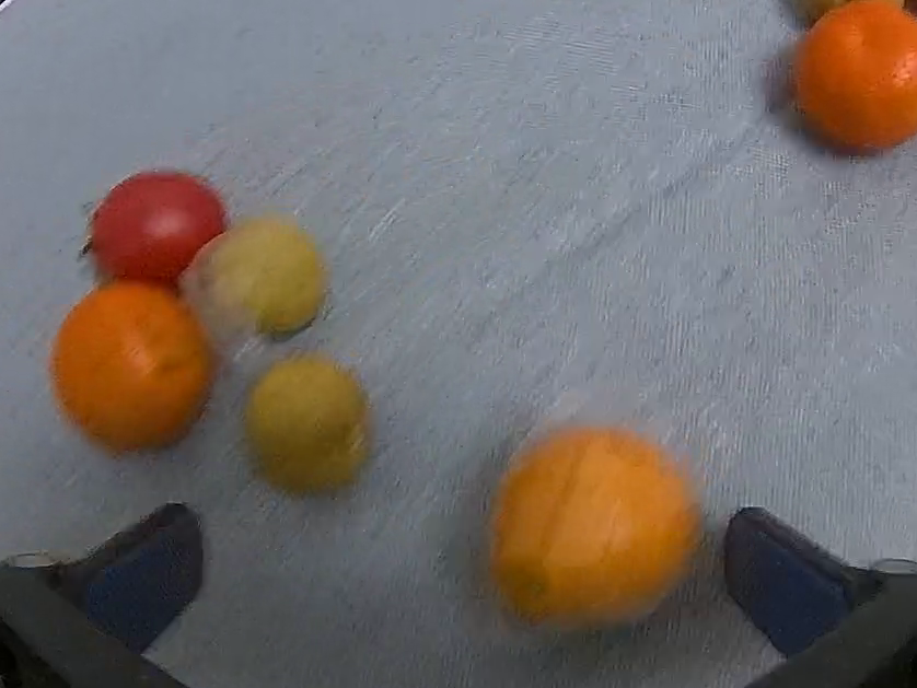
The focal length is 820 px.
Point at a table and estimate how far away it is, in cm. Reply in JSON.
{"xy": [546, 80], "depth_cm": 18.9}
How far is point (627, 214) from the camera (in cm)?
17.5
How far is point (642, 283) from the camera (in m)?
0.169
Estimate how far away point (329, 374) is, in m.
0.161
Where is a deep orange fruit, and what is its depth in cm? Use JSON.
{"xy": [132, 366], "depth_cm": 15.8}
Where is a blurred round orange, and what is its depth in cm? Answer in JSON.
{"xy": [592, 525], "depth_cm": 12.9}
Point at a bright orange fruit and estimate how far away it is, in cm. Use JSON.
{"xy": [866, 77], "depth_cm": 16.0}
